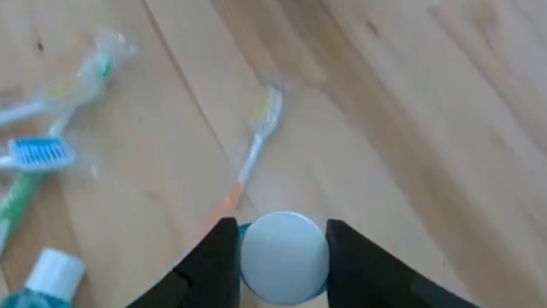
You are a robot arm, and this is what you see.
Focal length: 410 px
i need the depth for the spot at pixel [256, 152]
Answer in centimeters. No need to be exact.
25 centimeters
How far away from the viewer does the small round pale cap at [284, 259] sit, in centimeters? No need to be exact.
9 centimeters
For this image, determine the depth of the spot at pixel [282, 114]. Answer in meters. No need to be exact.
0.27 meters
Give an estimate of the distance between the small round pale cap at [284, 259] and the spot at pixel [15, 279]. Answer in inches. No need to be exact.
7 inches
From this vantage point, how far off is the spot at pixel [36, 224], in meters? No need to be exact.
0.21 meters
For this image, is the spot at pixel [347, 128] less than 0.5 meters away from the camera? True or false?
True
